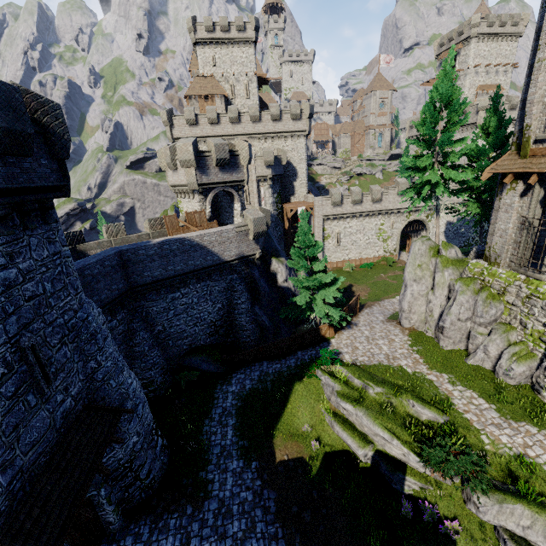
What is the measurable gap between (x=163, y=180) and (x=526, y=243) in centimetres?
7946

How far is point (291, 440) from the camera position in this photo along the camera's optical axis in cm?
1541

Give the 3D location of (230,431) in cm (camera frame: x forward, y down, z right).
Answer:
(1628, 944, -252)

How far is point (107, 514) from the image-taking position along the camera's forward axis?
11422 millimetres

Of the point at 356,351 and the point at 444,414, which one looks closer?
the point at 444,414

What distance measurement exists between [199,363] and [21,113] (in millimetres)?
17906

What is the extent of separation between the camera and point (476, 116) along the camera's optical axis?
152ft

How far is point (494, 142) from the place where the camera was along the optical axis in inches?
822

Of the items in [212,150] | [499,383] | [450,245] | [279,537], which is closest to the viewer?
[279,537]

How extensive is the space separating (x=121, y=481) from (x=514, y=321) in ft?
72.1

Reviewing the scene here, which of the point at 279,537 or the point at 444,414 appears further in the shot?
the point at 444,414

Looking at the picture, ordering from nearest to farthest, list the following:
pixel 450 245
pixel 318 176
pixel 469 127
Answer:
pixel 450 245
pixel 469 127
pixel 318 176

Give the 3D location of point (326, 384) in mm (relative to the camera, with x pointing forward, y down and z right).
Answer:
(16719, 6818, 3265)

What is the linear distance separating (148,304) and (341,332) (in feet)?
49.7

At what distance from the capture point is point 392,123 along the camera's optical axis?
259 ft

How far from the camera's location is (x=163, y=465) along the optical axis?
47.2ft

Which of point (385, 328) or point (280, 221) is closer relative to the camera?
point (385, 328)

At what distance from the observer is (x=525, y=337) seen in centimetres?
1499

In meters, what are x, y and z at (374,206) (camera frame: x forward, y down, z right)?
(40.25, -9.75, 15.03)

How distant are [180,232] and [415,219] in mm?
36068

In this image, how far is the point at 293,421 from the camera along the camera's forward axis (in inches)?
643

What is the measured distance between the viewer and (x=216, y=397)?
1894 cm

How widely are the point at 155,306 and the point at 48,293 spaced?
1030 cm
